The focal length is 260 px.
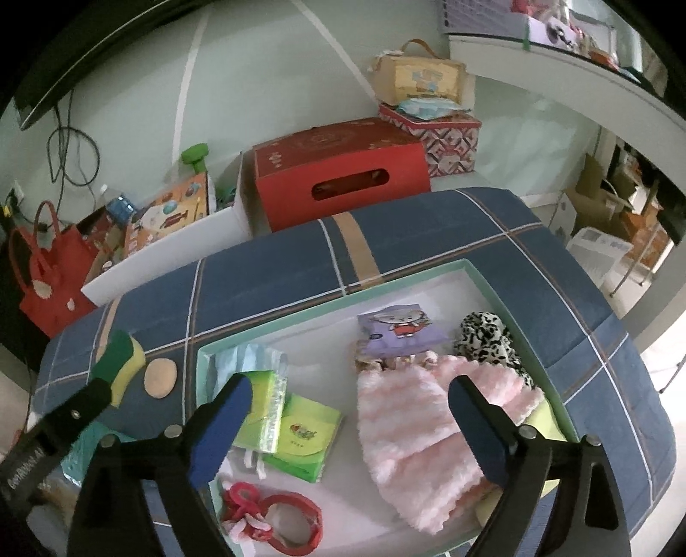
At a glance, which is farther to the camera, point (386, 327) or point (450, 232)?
point (450, 232)

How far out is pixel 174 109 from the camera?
15.80 inches

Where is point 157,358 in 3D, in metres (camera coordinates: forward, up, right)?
(0.267, -0.071, -0.242)

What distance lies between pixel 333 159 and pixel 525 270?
0.361 meters

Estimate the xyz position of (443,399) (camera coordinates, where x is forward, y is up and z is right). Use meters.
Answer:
(0.148, -0.060, 0.059)

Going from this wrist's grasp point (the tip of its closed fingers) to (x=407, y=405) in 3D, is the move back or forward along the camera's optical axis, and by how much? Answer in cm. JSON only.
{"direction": "forward", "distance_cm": 3.1}

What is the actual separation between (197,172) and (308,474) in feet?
2.203

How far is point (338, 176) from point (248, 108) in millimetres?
334

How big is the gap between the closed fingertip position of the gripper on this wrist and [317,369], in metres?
0.114

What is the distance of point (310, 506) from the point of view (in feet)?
0.509

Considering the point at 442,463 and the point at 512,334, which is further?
the point at 512,334

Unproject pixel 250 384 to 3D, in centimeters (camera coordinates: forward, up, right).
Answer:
(10.5, -3.5, -4.2)

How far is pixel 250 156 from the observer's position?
1.881 ft

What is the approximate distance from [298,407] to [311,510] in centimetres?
8.6

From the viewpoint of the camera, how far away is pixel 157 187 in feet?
1.750

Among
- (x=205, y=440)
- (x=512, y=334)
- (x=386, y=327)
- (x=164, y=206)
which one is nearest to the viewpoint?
(x=205, y=440)

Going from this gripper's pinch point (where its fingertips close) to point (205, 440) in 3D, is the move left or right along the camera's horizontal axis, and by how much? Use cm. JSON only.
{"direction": "left", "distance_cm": 4.6}

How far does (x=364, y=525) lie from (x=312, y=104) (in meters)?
0.776

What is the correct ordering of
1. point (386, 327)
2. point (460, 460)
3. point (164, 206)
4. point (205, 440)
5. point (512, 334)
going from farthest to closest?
point (164, 206)
point (512, 334)
point (386, 327)
point (460, 460)
point (205, 440)

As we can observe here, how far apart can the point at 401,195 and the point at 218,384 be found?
458 mm

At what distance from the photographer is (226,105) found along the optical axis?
17.85 inches

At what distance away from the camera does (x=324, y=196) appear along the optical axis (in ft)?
1.490

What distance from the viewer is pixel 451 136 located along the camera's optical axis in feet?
1.600

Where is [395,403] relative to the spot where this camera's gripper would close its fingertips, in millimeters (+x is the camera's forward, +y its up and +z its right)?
(38, -31, 31)

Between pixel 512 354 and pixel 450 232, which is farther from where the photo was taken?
pixel 450 232

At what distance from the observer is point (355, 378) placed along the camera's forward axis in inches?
8.99

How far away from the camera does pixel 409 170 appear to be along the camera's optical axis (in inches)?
18.30
